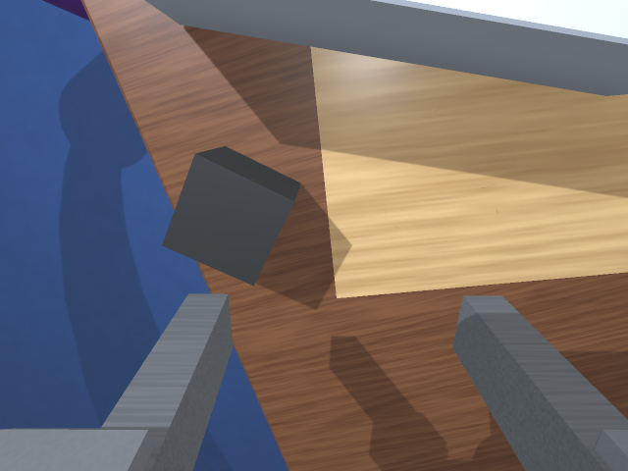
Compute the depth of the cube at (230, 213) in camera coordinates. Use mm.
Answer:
About 110 mm from the camera.
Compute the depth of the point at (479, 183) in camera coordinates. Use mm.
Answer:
About 139 mm from the camera.
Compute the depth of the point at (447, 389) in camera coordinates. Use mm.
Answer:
About 174 mm from the camera.
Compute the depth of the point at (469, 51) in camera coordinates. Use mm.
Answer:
About 96 mm from the camera.
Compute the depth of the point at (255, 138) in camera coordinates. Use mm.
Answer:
About 135 mm from the camera.
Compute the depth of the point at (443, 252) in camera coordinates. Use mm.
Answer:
About 149 mm from the camera.
